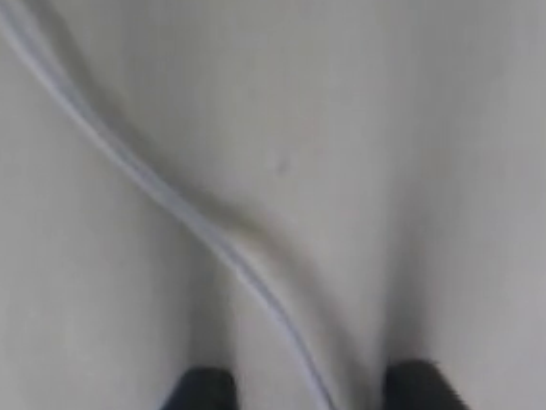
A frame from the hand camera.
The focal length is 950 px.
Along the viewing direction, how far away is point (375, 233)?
Roughly 5.0 in.
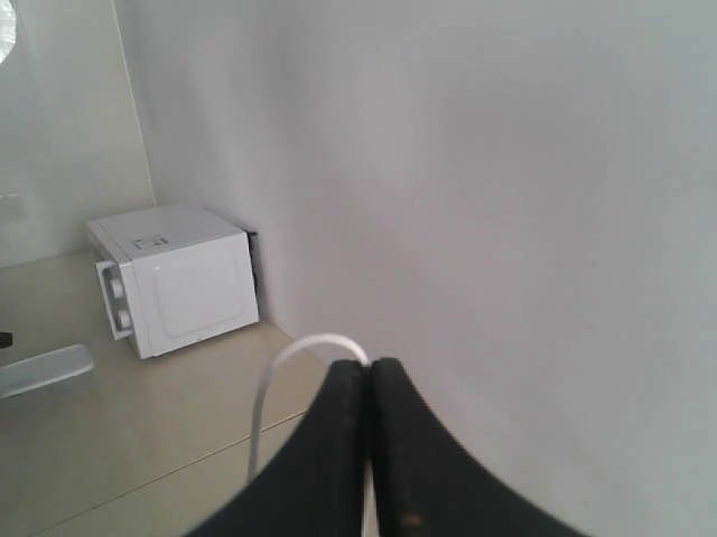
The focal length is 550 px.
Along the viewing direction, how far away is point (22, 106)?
Roughly 71.6 in.
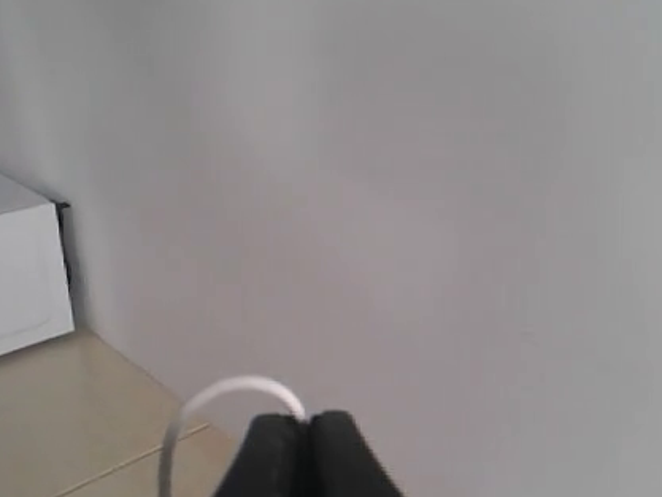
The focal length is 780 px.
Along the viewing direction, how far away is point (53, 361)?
Roughly 51.8 in.
